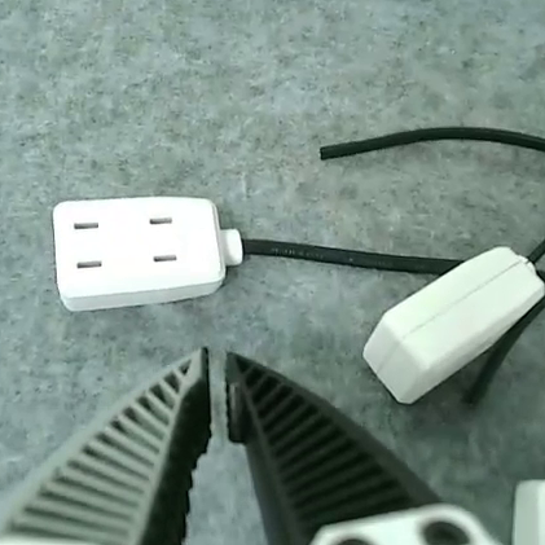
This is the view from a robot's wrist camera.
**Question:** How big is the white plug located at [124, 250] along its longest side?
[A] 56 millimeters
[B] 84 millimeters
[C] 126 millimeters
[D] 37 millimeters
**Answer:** A

